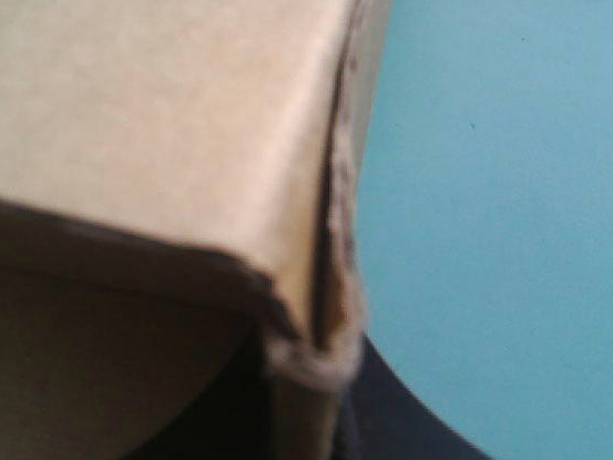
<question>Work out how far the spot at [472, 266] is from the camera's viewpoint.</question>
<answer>25.9 centimetres.</answer>
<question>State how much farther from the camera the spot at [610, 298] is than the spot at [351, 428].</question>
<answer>17.8 centimetres.</answer>
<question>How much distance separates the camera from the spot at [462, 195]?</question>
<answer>28.1 centimetres.</answer>
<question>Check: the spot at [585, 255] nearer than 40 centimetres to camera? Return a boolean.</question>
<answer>True</answer>
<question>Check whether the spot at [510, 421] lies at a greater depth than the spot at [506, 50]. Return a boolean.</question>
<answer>False</answer>
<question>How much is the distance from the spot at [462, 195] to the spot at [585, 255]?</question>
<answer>6.2 centimetres.</answer>
